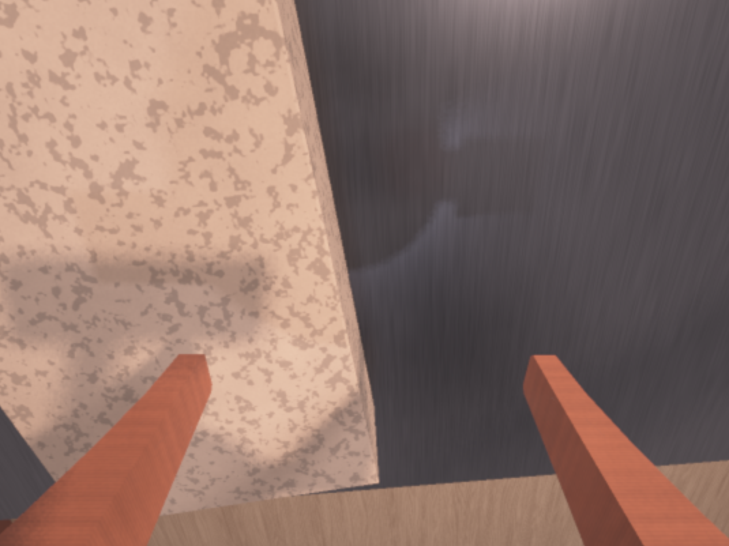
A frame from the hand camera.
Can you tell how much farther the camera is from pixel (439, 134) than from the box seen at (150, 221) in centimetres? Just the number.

4.0

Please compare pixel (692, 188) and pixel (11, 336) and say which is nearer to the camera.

pixel (11, 336)

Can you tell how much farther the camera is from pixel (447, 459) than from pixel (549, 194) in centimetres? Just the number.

6.5

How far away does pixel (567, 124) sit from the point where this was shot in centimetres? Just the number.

16.9

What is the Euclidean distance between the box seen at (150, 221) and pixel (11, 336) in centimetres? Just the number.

6.7

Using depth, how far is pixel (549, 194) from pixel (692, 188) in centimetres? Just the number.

6.4

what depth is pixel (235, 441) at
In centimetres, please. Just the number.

16.8

